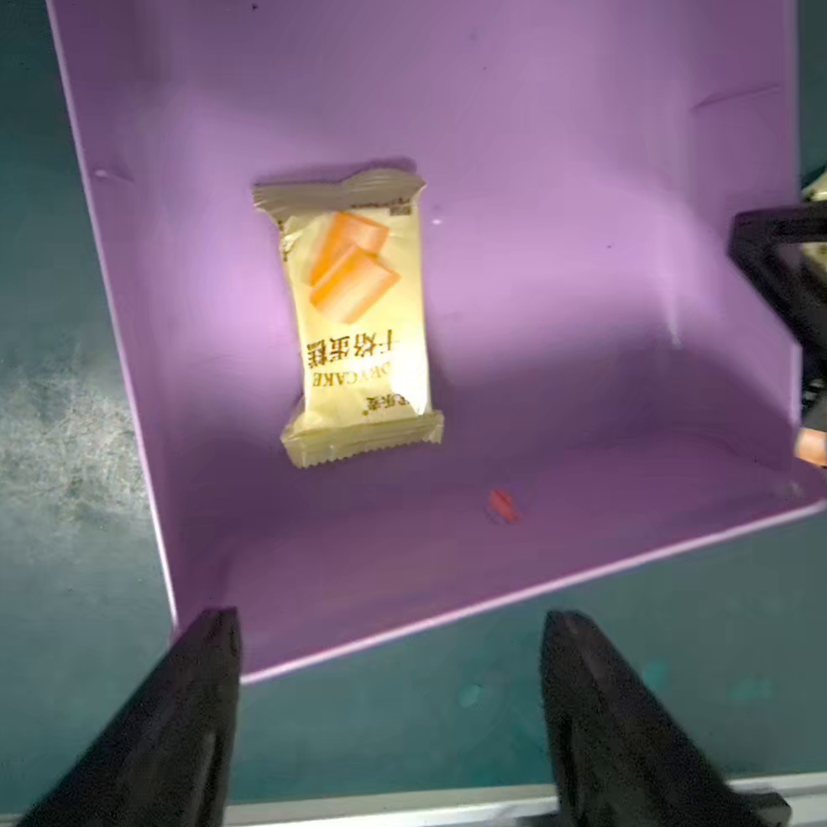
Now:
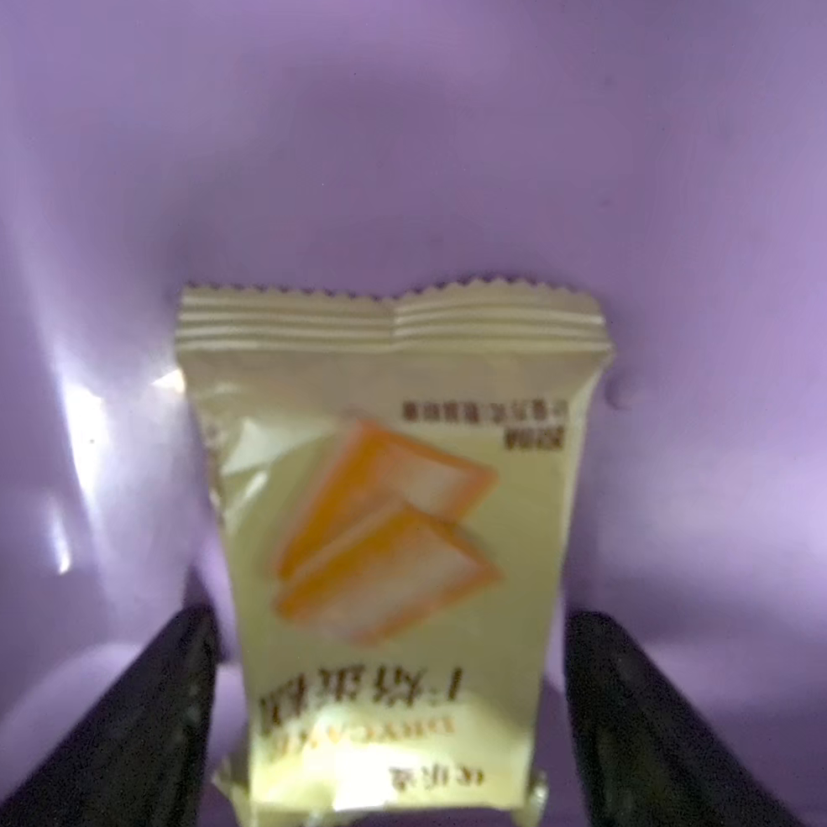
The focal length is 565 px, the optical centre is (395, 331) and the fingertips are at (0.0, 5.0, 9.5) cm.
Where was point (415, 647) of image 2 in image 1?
[370, 320]
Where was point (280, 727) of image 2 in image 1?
[316, 370]
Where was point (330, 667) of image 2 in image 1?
[335, 337]
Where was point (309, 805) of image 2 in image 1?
[330, 423]
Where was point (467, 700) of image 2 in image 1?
[396, 349]
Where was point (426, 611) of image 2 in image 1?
[373, 300]
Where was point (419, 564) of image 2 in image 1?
[366, 275]
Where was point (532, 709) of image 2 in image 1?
[425, 371]
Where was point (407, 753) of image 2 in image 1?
[373, 388]
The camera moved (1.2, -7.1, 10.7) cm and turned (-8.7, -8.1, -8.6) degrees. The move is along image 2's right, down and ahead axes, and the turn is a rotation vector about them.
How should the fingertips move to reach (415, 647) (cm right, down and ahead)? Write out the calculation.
Match in image 1: (370, 320)
Lens distortion: small
Corrected for the turn = (370, 320) rotated by (8.7, 8.1, 8.6) degrees = (459, 236)
Disparity in y = 236 - 647 = -411 px
Pixels from centre = 236 - 331 = -95 px
Depth = (focal length * move down - pixels from centre * move ahead) / disparity = (565 * (-7.1) - (-95) * 10.7) / (-411) = (-4011.5 - (-1016.5)) / (-411) = -2995 / (-411) = 7.3 cm
Right of the camera ~ 0.3 cm
Down from the camera ~ 3.8 cm
Offset = (right, down, depth) - fingertips = (0.3, 3.8, 7.3) - (0.0, 5.0, 9.5) = (0.3, -1.2, -2.2) cm
Would closing now pinch that exact spot? no
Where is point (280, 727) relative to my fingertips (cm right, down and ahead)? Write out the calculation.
Match in image 1: (316, 370)
Lens distortion: small
Corrected for the turn = (316, 370) rotated by (8.7, 8.1, 8.6) degrees = (398, 278)
Disparity in y = 278 - 727 = -449 px
Pixels from centre = 278 - 331 = -53 px
Depth = (focal length * move down - pixels from centre * move ahead) / disparity = (565 * (-7.1) - (-53) * 10.7) / (-449) = (-4011.5 - (-567.1)) / (-449) = -3444.4 / (-449) = 7.7 cm
Right of the camera ~ -1.6 cm
Down from the camera ~ 5.0 cm
Offset = (right, down, depth) - fingertips = (-1.6, 5.0, 7.7) - (0.0, 5.0, 9.5) = (-1.6, 0.0, -1.8) cm
Would closing now pinch that exact spot? yes
